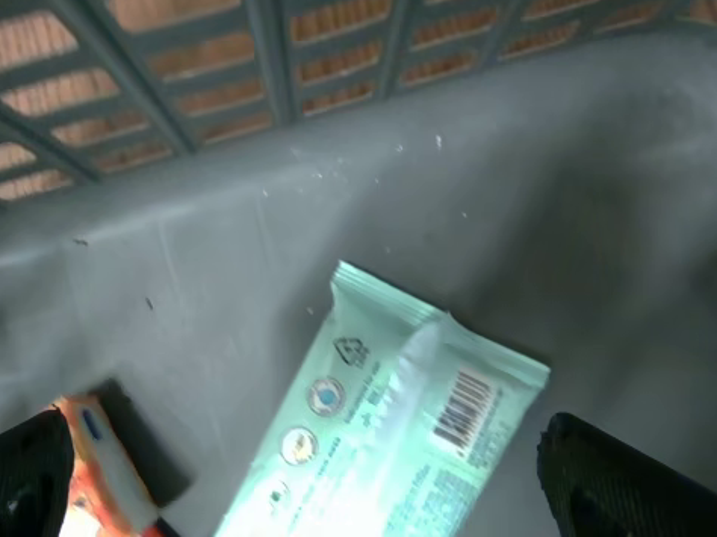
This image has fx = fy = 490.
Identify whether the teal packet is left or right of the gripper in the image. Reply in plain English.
For alignment with the teal packet, the direction of travel is right.
